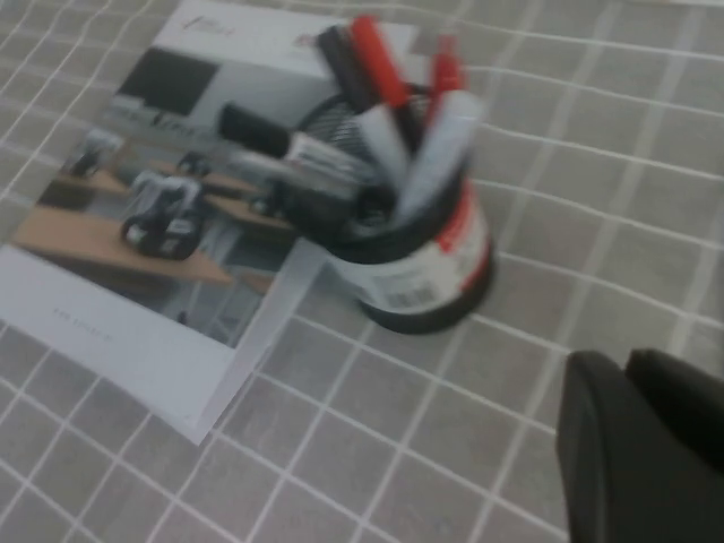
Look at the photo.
Say the depth of the point at 589,84. Tell me briefly.
40.2 cm, roughly.
How much distance separates the camera from the point at 557,214? Tell me briefly.
36.9 cm.
is the point at 233,167 behind the point at 387,86 depth-wise
yes
Looking at this photo, what's the depth of the point at 337,215? Tell me briefly.
I'd estimate 32.3 cm.
The point at 557,214 and the point at 619,75: distance? Tell me briefly.
They're about 9.9 cm apart.
